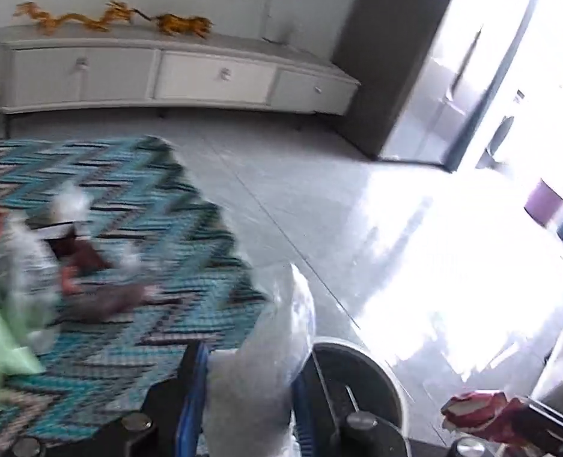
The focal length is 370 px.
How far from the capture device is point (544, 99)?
2.997m

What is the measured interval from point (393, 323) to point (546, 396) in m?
0.559

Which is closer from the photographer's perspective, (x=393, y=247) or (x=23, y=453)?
(x=23, y=453)

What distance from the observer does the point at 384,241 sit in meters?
1.461

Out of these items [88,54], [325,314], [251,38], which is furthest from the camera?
[251,38]

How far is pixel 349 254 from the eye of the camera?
1.300 meters

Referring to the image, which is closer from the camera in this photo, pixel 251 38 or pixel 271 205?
pixel 271 205

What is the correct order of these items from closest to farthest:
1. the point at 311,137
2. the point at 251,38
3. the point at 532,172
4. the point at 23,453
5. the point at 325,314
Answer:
1. the point at 23,453
2. the point at 325,314
3. the point at 251,38
4. the point at 311,137
5. the point at 532,172

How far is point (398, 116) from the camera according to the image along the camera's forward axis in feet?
6.296

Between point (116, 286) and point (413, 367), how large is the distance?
97.0 cm

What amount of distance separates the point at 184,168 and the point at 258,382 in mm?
386

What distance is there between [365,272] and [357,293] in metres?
0.120

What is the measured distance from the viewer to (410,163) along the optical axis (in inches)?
93.23

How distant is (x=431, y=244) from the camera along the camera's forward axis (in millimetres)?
1603

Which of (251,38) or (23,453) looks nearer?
(23,453)

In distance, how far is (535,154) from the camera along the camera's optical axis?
10.488 feet

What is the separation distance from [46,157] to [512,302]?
1.867 meters

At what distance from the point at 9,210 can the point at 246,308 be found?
26.2 cm

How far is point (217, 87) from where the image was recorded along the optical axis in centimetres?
158.5

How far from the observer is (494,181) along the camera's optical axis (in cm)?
311.0

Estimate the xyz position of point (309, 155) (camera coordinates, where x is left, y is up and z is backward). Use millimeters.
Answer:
(-144, 366, -1834)

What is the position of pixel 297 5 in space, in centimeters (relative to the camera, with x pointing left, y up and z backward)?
(-11.2, 125.1, -179.5)

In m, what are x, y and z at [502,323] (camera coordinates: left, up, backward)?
(-0.961, -0.386, -1.351)
